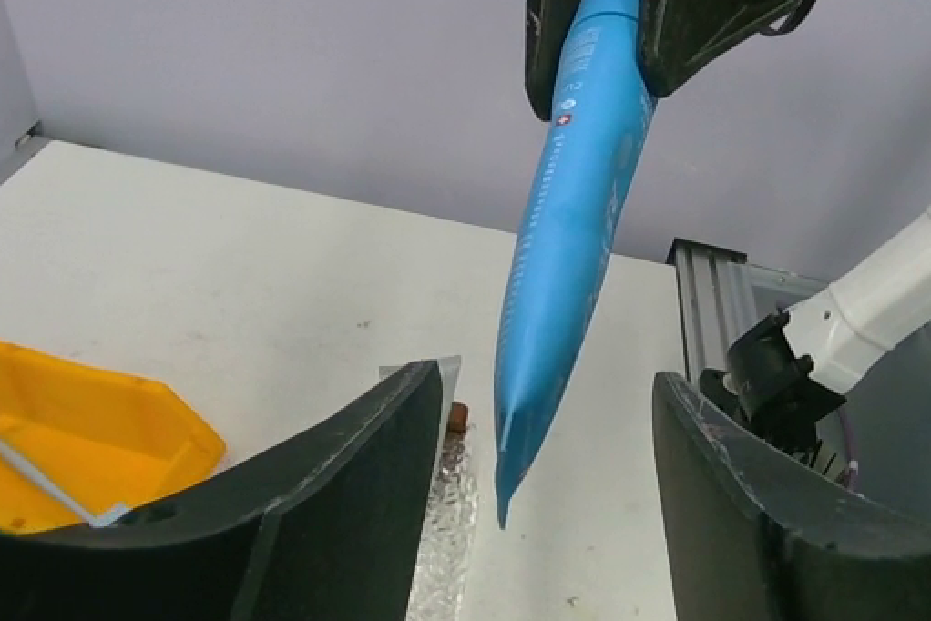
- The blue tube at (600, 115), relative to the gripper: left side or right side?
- Right.
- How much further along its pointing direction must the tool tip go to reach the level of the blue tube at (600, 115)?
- Something like 5.7 centimeters.
